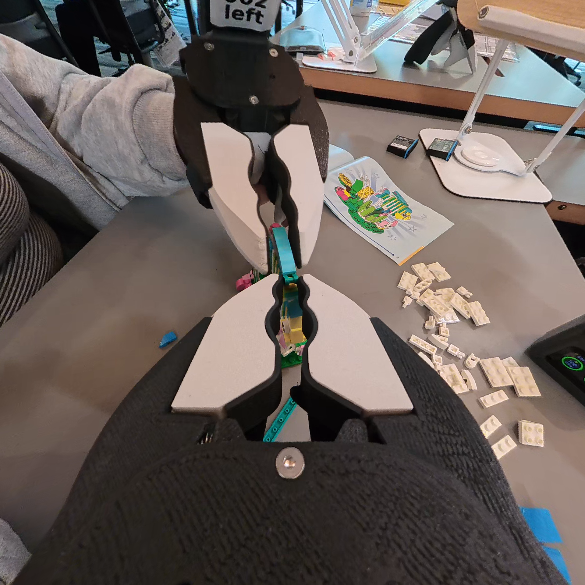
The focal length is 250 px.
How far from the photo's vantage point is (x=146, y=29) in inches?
78.39

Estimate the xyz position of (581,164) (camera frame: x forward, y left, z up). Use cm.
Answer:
(45.0, -53.0, 23.4)

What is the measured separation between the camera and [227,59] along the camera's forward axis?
149mm

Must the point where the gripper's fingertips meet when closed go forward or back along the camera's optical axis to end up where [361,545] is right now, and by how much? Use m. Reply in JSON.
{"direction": "back", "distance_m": 0.105}

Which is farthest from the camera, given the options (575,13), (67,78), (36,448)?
(575,13)

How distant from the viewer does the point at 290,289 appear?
0.139 m

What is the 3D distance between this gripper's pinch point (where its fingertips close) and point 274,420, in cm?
12.0

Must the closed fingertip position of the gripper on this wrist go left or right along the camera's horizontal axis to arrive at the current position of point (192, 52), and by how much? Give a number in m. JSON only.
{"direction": "left", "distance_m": 0.058}

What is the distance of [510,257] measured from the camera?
0.307m

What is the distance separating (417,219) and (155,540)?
15.15 inches

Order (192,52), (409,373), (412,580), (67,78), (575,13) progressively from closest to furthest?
(412,580), (409,373), (192,52), (67,78), (575,13)

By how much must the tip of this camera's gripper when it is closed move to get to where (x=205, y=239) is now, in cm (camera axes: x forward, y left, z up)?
(15.4, 10.5, 5.6)

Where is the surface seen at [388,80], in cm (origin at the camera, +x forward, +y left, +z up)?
(52.0, -20.2, 44.9)

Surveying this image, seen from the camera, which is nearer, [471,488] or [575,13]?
[471,488]

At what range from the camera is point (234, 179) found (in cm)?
13.9

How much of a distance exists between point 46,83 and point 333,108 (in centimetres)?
49.0

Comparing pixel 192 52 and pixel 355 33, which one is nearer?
pixel 192 52

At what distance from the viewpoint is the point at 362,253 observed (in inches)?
11.74

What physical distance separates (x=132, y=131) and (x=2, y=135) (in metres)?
0.117

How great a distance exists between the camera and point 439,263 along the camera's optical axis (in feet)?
0.963

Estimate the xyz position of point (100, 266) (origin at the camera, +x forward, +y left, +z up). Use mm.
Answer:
(268, 210, 29)

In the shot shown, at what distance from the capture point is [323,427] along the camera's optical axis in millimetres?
188

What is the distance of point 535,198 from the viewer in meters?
0.377

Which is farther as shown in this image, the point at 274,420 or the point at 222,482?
the point at 274,420

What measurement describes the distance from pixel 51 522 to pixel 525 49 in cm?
136.2

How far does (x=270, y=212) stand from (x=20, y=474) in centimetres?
32.7

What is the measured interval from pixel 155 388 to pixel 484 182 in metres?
0.516
